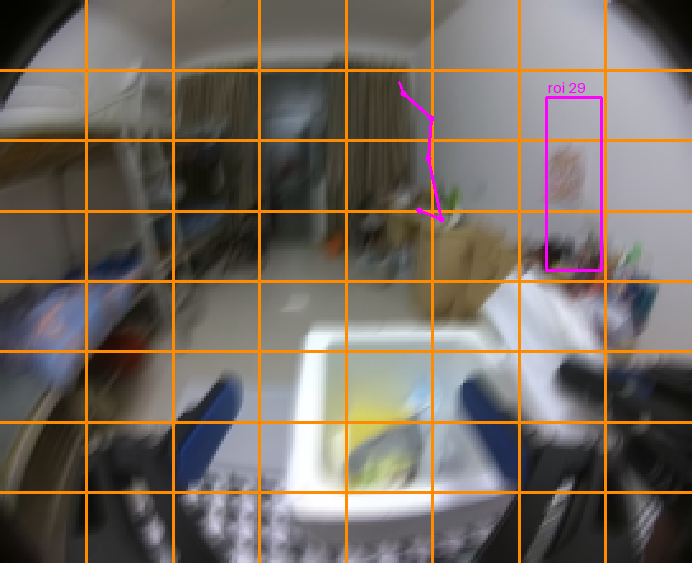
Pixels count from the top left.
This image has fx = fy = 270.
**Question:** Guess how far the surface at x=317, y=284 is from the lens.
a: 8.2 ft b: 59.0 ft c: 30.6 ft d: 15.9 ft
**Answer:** a

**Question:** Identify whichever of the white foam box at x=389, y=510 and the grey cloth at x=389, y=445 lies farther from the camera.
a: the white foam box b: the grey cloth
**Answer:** b

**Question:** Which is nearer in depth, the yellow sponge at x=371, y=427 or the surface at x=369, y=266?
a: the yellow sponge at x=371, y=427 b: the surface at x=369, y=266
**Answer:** a

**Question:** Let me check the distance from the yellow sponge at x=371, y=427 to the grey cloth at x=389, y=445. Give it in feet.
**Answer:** 0.1 ft

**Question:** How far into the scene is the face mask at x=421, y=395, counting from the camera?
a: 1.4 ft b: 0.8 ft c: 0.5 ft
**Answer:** b

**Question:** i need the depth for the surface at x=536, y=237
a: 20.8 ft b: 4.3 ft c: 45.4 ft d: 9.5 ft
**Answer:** b

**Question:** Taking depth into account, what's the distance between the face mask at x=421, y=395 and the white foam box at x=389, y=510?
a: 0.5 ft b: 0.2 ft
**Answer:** a

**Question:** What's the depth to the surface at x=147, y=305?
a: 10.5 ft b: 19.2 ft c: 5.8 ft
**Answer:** c

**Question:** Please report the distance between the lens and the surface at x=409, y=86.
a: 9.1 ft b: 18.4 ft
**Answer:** a

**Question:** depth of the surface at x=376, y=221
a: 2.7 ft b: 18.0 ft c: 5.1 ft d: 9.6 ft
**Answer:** d

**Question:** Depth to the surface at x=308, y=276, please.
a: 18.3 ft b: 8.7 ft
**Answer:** b

